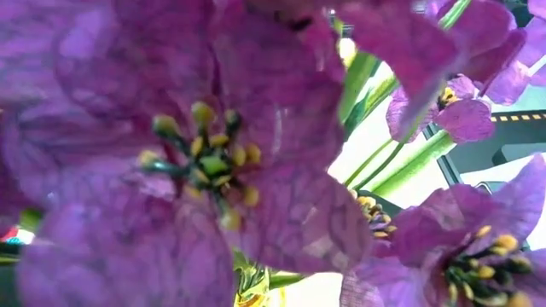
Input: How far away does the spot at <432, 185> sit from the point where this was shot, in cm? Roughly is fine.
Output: 35 centimetres.
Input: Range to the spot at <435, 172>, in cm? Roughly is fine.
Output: 36 centimetres.
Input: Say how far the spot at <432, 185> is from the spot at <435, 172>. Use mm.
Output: 22 millimetres.
